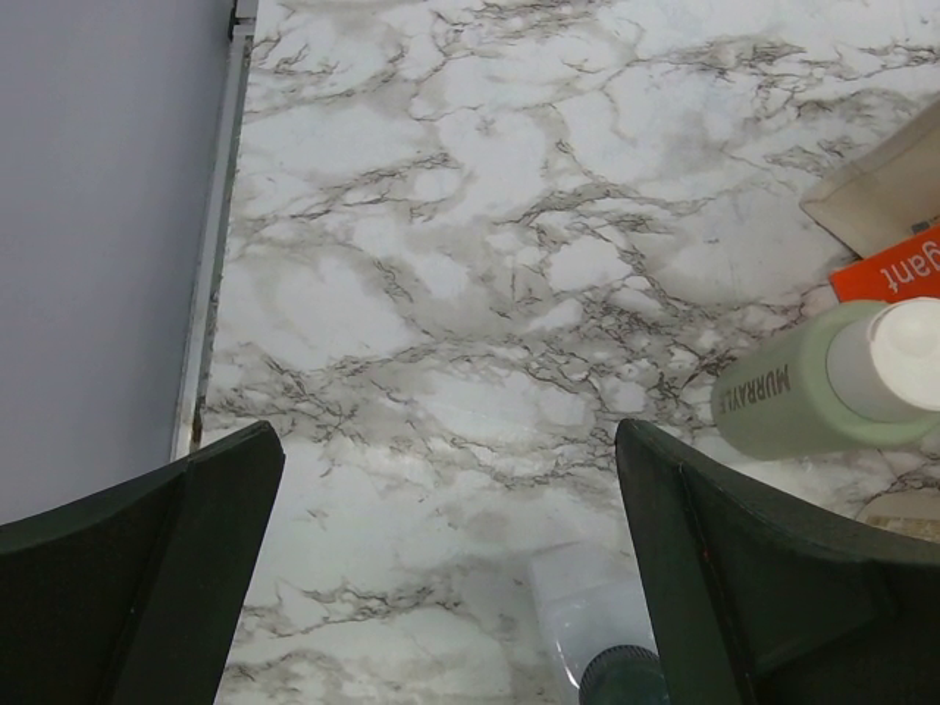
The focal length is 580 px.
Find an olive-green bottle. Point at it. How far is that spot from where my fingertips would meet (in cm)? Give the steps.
Where the fingertips would meet: pixel (447, 432), depth: about 14.9 cm
Olive-green bottle: pixel (846, 381), depth: about 24.6 cm
Forward = object depth - fingertip depth = 24.6 - 14.9 = 9.7 cm
Right of the fingertips: about 16.7 cm
Down from the fingertips: about -1.0 cm
Straight-line distance = sqrt(forward^2 + right^2 + down^2) = sqrt(9.7^2 + 16.7^2 + (-1.0)^2) = 19.3 cm
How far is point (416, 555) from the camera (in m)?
0.37
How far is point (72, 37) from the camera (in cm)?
33.5
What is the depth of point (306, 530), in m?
0.38
